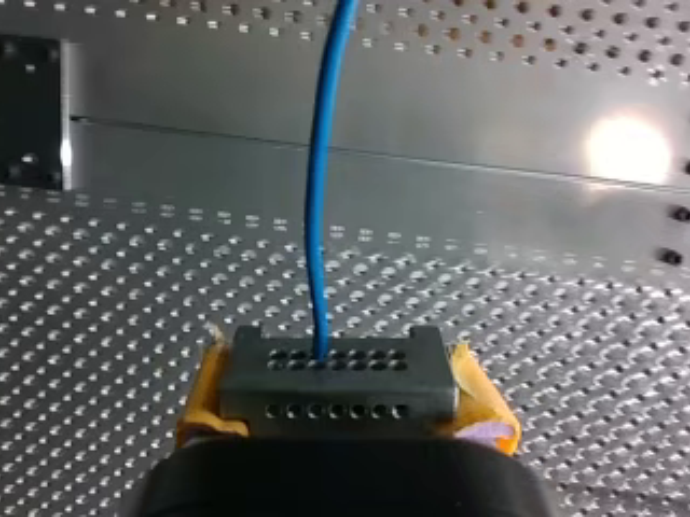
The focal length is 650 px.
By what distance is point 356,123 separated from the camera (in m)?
0.433

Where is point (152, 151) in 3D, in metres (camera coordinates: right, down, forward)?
(-0.132, -0.073, 0.443)

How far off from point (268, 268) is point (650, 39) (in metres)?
0.286

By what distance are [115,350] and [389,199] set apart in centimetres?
23.3

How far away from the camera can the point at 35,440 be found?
504 mm

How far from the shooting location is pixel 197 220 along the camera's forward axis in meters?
0.454

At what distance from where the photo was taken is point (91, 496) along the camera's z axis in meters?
0.516

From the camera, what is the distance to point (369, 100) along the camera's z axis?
0.429m

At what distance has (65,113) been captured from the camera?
436 mm

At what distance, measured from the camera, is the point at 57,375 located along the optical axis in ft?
1.604

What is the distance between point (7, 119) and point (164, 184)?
11.3 centimetres

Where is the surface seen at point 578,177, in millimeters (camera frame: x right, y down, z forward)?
(155, -53, 439)

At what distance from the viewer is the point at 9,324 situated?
0.479 m

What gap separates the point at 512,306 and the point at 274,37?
24.4 cm

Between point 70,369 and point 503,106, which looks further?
point 70,369

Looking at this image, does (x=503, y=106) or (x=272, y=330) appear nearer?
(x=503, y=106)

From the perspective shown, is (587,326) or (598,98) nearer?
(598,98)
